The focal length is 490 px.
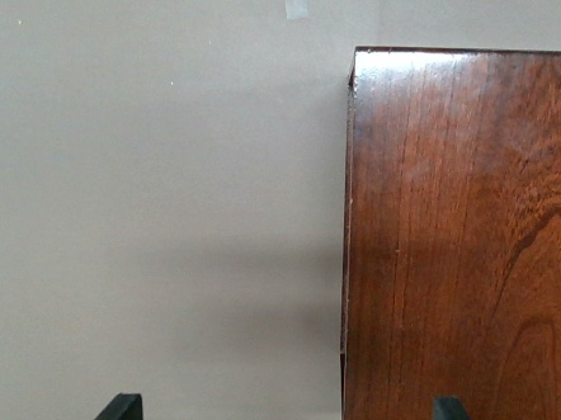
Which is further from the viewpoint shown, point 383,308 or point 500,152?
point 383,308

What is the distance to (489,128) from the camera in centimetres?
35.3

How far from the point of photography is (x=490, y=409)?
389 millimetres

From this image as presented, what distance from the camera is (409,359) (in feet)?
1.271

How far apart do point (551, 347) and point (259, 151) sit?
0.366 m

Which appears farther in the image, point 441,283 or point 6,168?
point 6,168

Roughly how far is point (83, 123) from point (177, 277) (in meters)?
0.213

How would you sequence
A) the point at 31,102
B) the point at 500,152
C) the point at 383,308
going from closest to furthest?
the point at 500,152 → the point at 383,308 → the point at 31,102

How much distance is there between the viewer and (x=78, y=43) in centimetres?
58.4

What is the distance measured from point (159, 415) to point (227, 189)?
1.029 feet

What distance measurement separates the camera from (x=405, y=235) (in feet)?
1.218

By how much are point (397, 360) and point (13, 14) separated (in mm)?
562

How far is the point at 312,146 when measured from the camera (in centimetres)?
57.7

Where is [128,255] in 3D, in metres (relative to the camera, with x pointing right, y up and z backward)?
(-0.186, -0.057, -0.619)

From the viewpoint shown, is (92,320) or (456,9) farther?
(92,320)

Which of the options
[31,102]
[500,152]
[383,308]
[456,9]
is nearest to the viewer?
[500,152]

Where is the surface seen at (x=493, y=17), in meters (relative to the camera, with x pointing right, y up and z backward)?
(0.237, 0.216, -0.535)

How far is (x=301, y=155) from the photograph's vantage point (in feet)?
1.904

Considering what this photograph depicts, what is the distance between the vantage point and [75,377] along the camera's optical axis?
650 millimetres

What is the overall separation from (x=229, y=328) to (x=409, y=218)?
0.331 meters

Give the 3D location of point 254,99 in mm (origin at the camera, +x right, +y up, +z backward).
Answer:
(-29, 127, -576)

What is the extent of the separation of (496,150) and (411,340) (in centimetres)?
16.2

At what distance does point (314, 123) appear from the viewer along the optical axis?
22.58 inches
